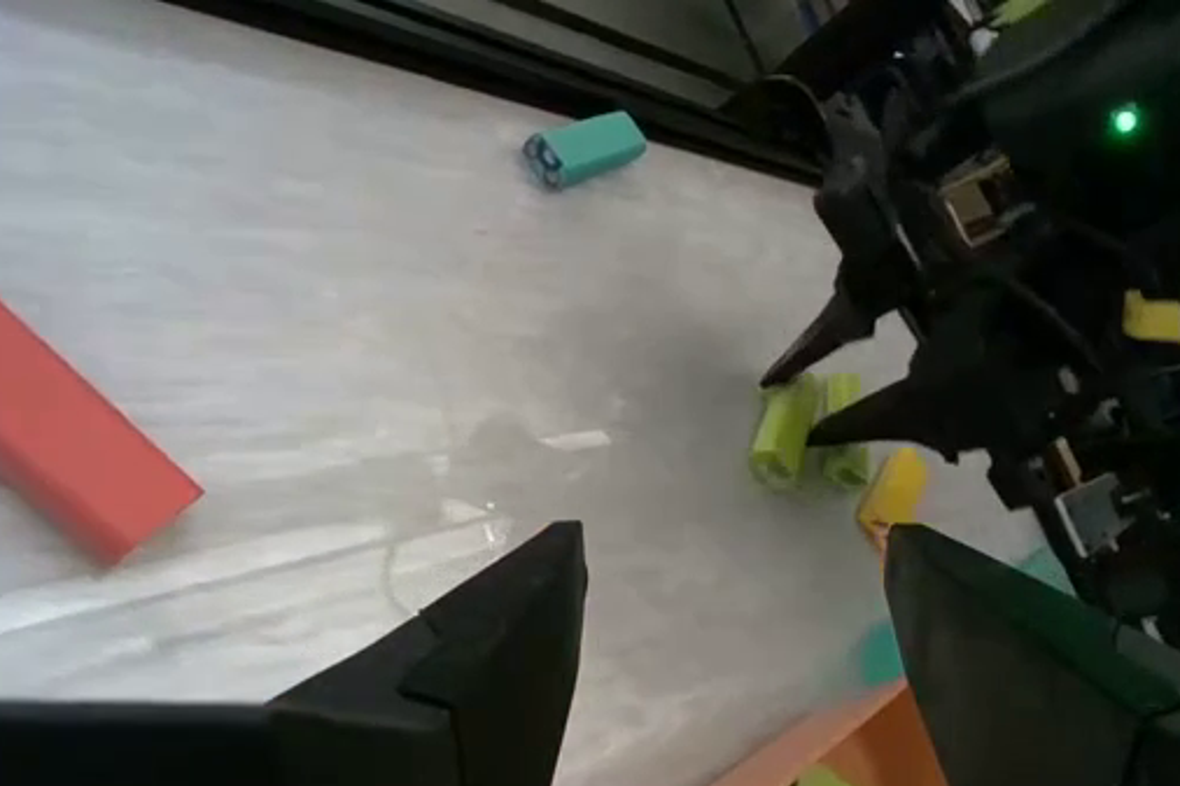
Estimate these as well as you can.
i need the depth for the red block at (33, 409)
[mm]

171 mm

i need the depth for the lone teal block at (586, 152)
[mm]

351 mm

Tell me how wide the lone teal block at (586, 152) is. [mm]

26 mm

